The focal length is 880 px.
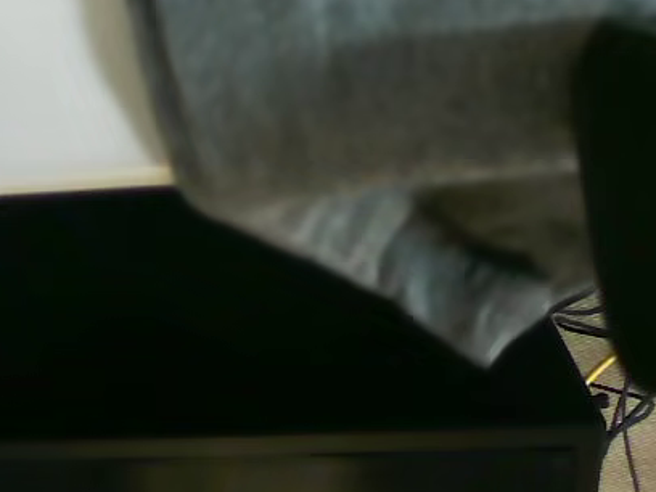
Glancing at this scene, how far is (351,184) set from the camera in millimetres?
118

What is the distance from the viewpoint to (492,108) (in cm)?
11.2

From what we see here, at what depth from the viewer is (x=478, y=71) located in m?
0.110

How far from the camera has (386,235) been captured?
125 mm

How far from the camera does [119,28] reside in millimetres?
106

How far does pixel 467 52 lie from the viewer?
0.109 metres

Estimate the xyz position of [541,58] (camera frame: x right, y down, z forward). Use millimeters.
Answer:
(27, -24, 110)

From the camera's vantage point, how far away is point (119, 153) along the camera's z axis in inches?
4.51

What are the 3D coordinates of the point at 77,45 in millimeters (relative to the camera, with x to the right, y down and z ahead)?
(-32, -25, 107)

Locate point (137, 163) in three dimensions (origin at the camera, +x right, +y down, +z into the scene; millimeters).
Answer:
(-26, -11, 115)

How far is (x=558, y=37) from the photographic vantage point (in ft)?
0.359

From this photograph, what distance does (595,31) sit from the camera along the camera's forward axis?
0.107 metres
